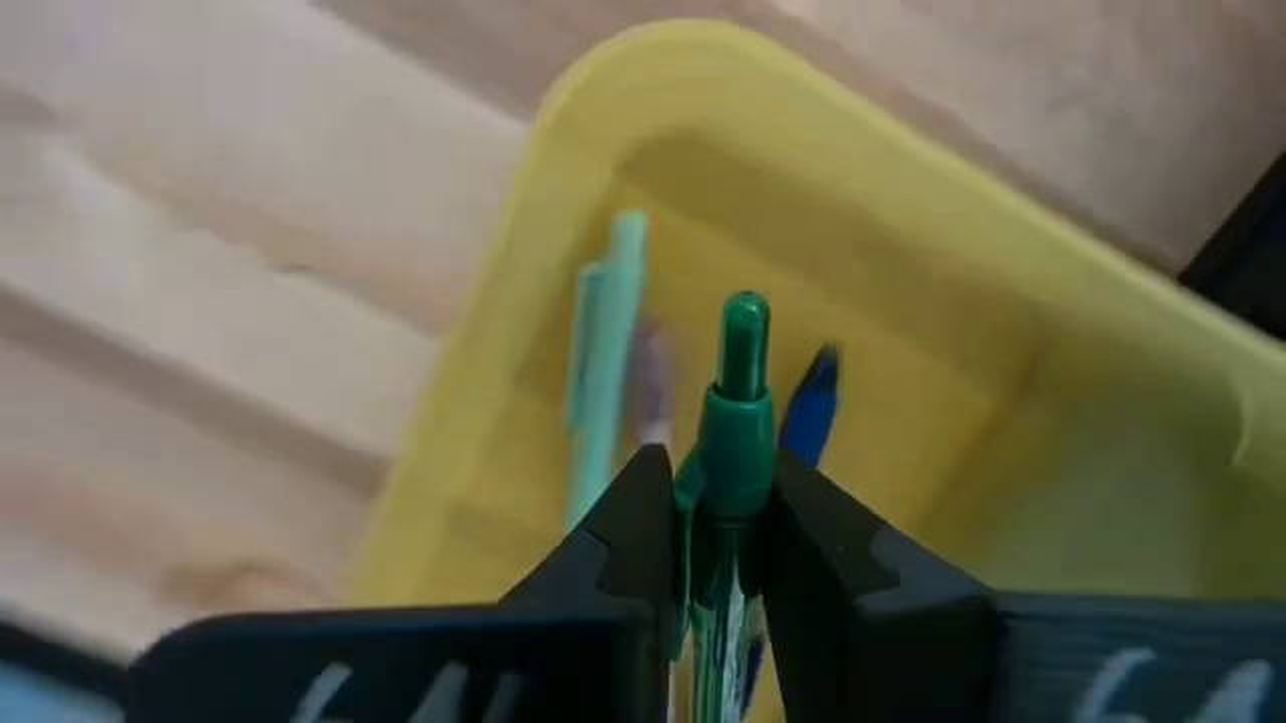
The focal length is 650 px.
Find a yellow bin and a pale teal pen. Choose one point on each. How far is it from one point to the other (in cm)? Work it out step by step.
Yellow bin: at (605, 121), depth ≈ 13.4 cm
Pale teal pen: at (605, 342), depth ≈ 14.4 cm
Offset across the image ≈ 4.5 cm
Depth offset = 14.4 − 13.4 = 1.0 cm
Distance = √(offset across the image² + depth offset²) = √(4.5² + 1.0²) = 4.6 cm
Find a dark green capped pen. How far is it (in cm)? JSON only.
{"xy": [742, 392], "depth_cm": 8.1}
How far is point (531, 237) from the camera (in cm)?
14.3
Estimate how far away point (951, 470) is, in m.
0.164
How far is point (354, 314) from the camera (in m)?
0.150
